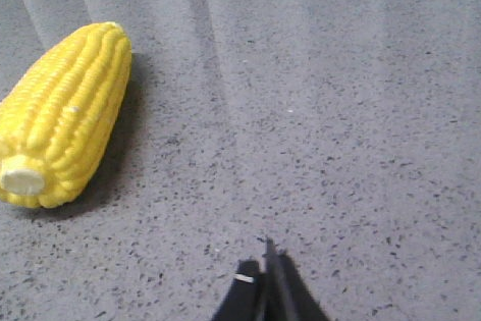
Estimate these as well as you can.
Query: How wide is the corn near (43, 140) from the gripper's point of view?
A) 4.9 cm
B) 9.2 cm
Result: A) 4.9 cm
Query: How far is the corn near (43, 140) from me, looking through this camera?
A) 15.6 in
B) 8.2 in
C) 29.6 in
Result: B) 8.2 in
